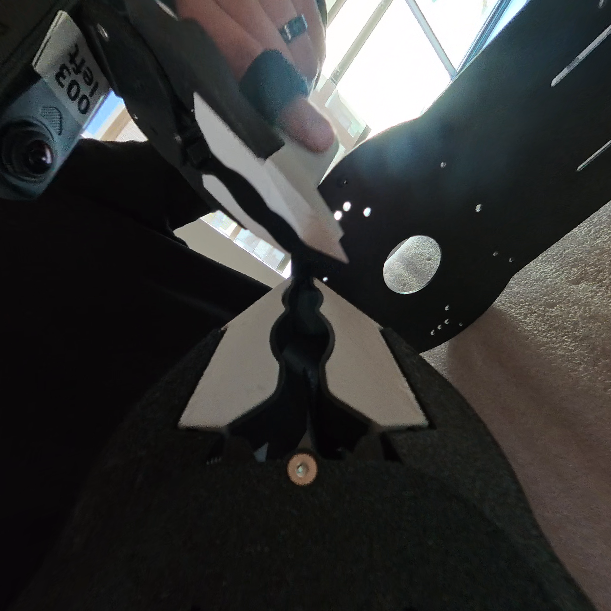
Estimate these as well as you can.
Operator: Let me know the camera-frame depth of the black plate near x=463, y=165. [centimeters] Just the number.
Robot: 14
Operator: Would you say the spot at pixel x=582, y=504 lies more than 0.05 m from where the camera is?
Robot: Yes.
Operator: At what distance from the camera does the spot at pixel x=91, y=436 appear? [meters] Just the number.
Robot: 0.23
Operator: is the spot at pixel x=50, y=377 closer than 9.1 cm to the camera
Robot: No.
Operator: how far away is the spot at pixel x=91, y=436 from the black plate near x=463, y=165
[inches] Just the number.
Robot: 14
